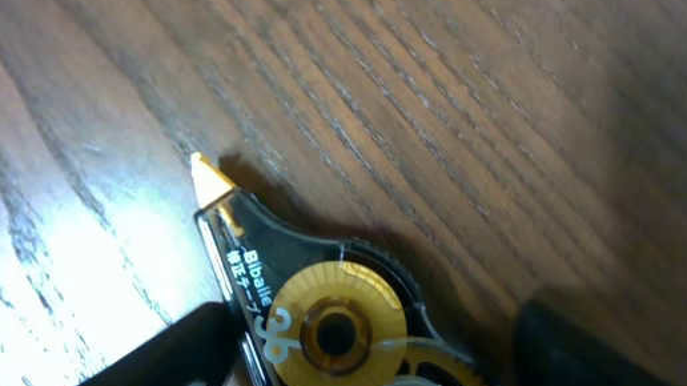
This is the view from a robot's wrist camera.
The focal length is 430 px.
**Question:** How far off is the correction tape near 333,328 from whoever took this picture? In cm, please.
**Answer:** 9 centimeters

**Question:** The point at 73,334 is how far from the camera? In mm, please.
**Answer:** 105 millimeters

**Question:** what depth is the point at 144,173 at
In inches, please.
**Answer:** 4 inches

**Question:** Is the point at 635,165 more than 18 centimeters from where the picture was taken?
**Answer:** Nope

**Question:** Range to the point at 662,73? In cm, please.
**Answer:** 10 centimeters

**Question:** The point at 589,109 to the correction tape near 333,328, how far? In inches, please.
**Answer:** 3 inches

